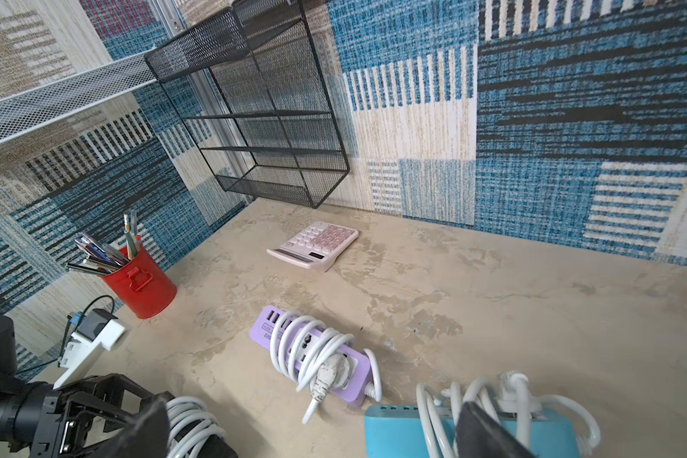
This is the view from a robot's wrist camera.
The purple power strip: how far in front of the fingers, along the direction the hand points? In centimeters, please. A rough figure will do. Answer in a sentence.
The remaining forward travel before the fingers are even with the purple power strip is 16 cm.
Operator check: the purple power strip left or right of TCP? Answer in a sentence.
To center on the purple power strip, the arm must translate right.
